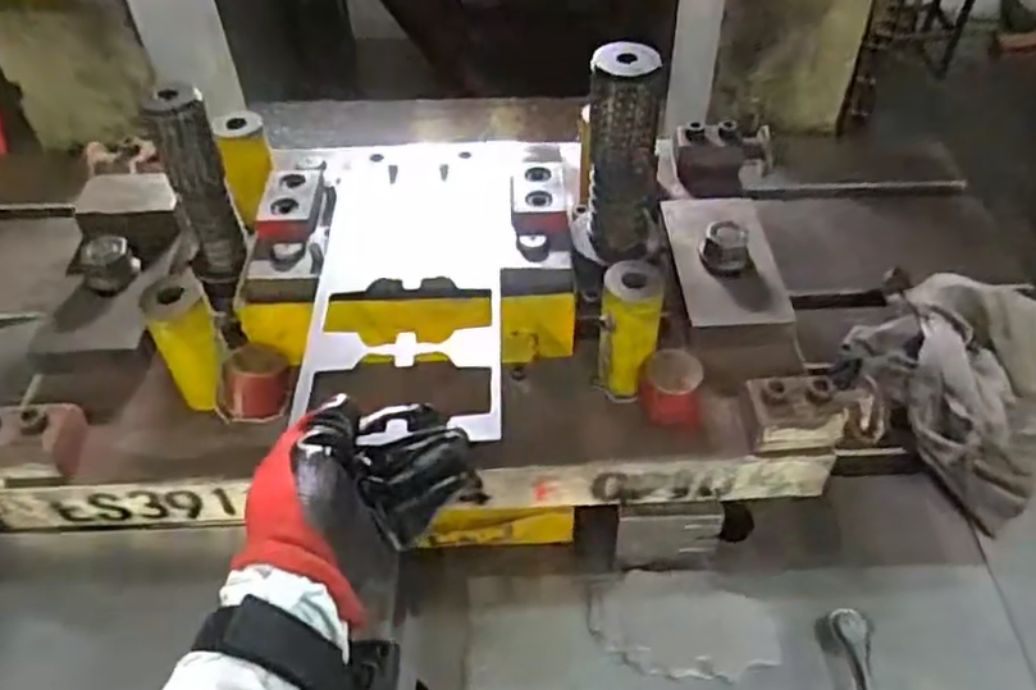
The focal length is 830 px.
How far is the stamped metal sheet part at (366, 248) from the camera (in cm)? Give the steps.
Edges: (472, 143), (472, 440)
Physical size ≈ 20.3 cm
Apparent size = 440 − 143 = 297 px
Distance = focal length × physical size / apparent size = 830 × 20.3 / 297 = 56.7 cm
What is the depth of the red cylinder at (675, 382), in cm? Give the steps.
Edges: (671, 348), (671, 425)
Physical size ≈ 5.4 cm
Apparent size = 425 − 348 = 77 px
Distance = focal length × physical size / apparent size = 830 × 5.4 / 77 = 58.2 cm
